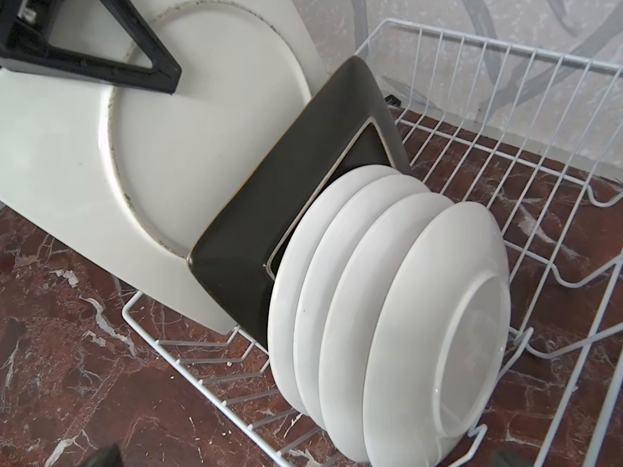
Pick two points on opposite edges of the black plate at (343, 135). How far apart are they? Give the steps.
Real span ≈ 19.0 cm
Edge pixels: (220, 304), (386, 104)
Apparent span = √((386 - 220)² + (304 - 104)²) = 260 px
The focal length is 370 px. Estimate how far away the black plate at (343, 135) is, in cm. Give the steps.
Distance = focal length · real span / apparent span = 370 · 19.0 / 260 = 27.0 cm
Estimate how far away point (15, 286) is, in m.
0.508
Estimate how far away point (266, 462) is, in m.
0.346
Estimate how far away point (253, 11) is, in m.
0.239
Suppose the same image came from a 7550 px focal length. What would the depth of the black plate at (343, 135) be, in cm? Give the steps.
Distance = focal length · real span / apparent span = 7550 · 19.0 / 260 = 551.7 cm
